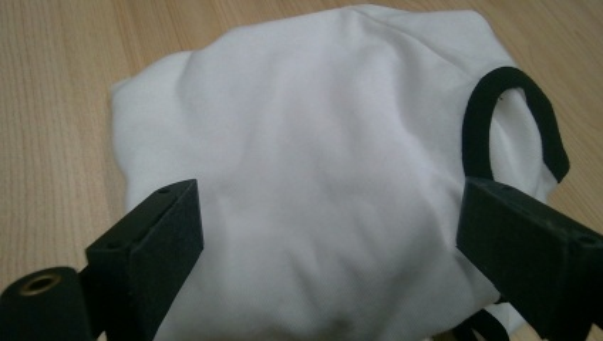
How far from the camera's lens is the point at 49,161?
0.131 metres

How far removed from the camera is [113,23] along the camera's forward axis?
16.8 centimetres

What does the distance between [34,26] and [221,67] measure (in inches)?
4.58

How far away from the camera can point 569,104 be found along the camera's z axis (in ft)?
0.710

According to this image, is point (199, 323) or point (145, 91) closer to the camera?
point (199, 323)

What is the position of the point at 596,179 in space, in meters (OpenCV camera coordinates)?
(0.183, 0.006, 0.190)

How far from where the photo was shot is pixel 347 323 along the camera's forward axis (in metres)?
0.101

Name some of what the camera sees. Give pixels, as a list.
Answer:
- cloth (320, 155)

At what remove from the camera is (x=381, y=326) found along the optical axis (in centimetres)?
9.4

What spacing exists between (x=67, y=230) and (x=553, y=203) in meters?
0.243

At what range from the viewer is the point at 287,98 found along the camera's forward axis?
0.368 feet

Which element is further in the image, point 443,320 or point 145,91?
point 145,91

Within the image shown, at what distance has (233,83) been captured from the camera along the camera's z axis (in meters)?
0.116

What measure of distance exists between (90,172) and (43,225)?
26 millimetres

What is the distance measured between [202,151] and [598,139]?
0.255 metres

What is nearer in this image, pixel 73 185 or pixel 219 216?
pixel 219 216

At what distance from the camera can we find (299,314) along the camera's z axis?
0.301 feet

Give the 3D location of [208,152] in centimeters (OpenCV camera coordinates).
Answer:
(-3.1, -0.6, 10.5)
